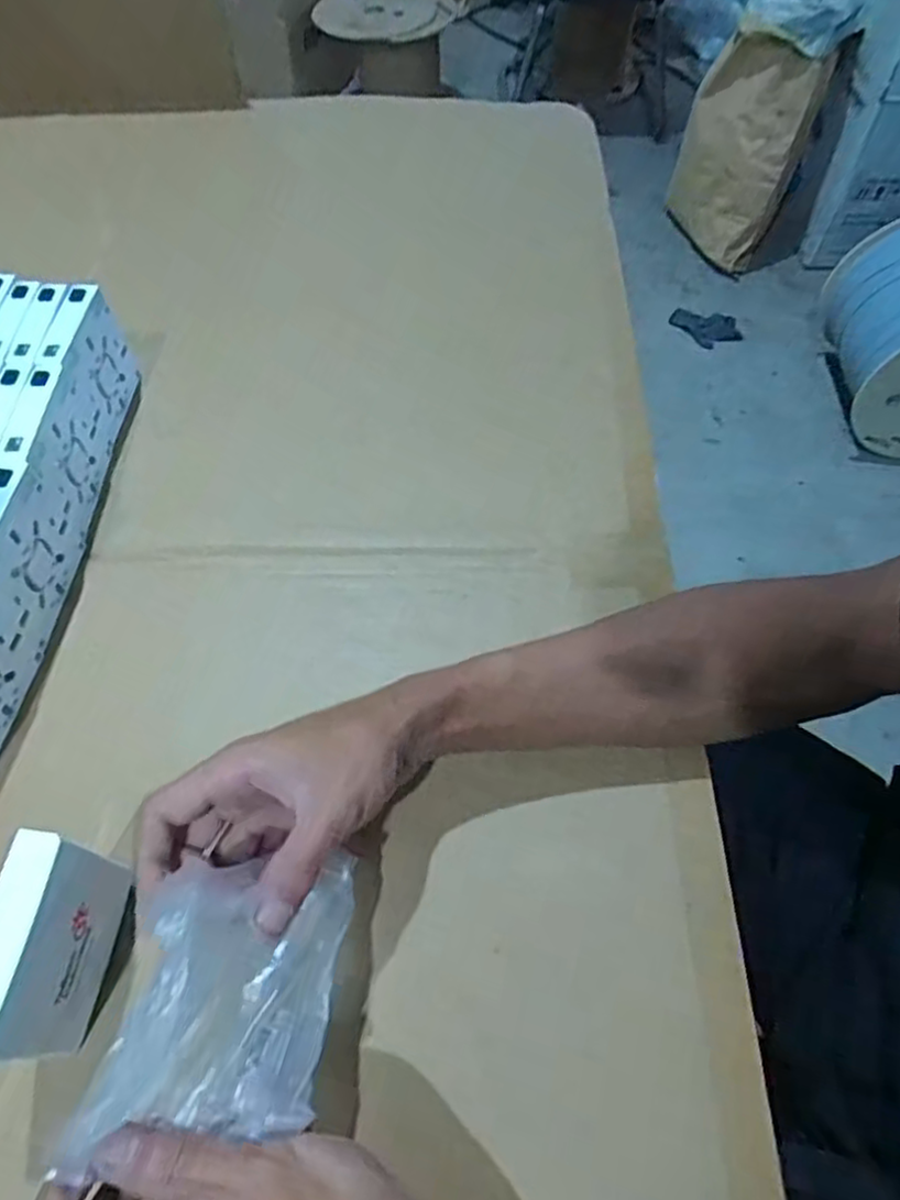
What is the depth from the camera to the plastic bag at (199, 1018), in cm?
30.1
